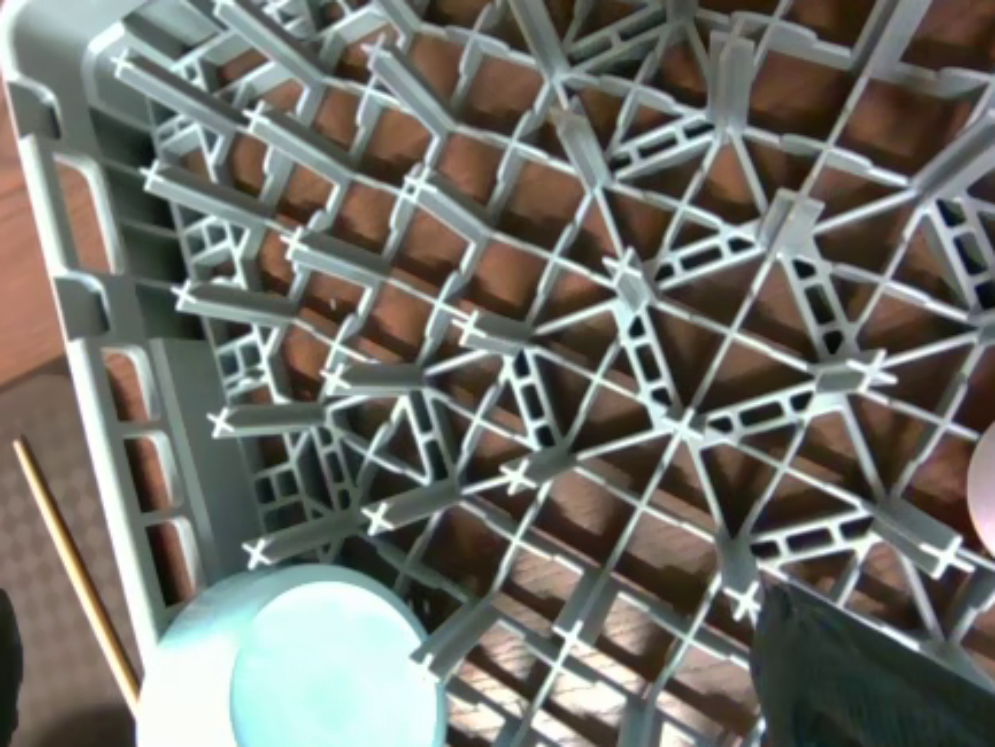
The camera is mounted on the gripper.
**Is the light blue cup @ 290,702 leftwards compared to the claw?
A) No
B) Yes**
B

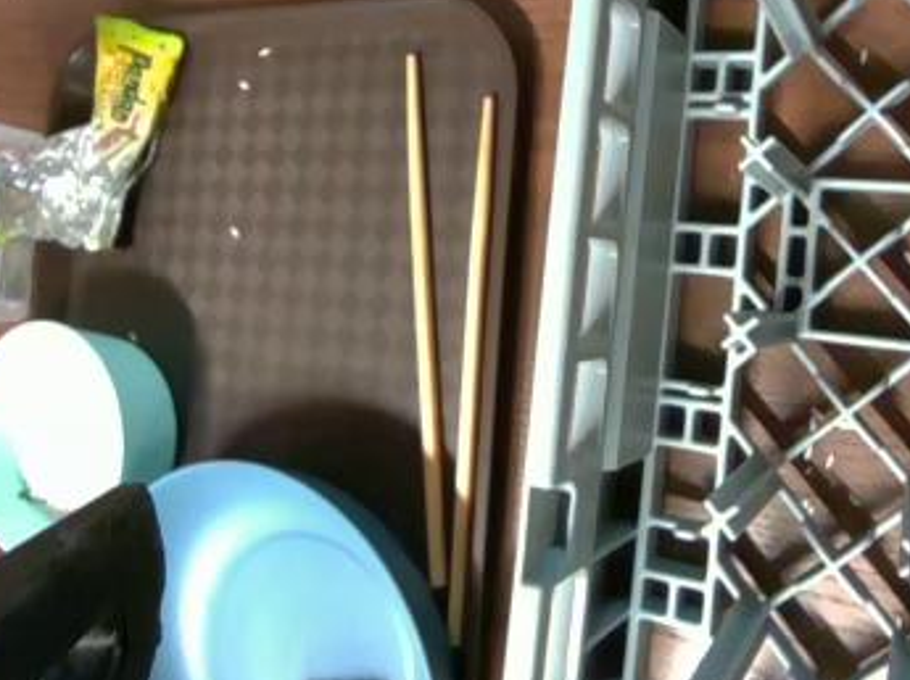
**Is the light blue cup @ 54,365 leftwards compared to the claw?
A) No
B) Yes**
B

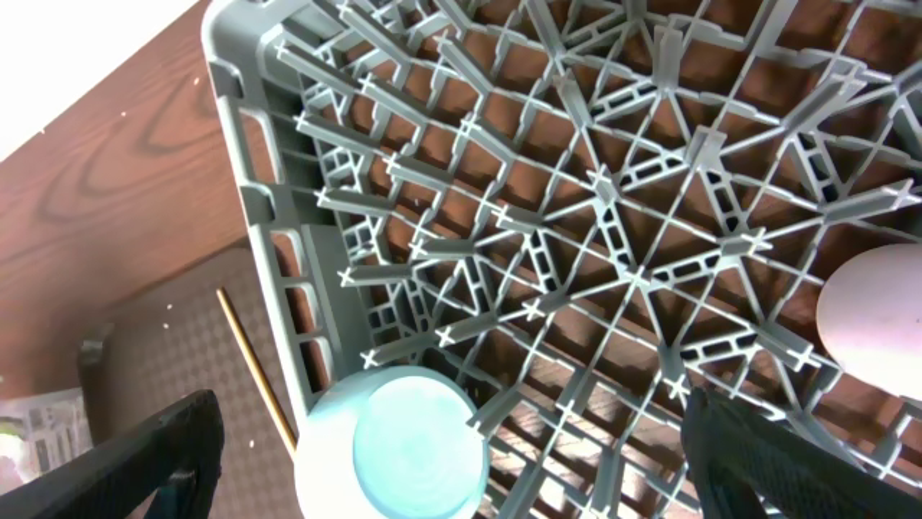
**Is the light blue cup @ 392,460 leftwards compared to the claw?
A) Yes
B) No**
A

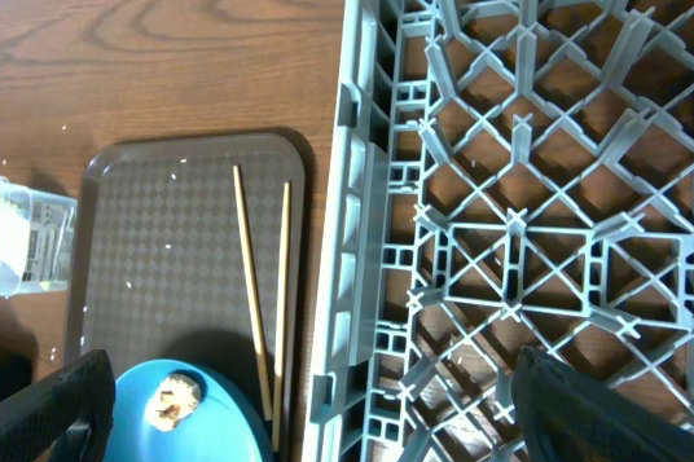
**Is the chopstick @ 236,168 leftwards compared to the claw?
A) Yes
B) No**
A

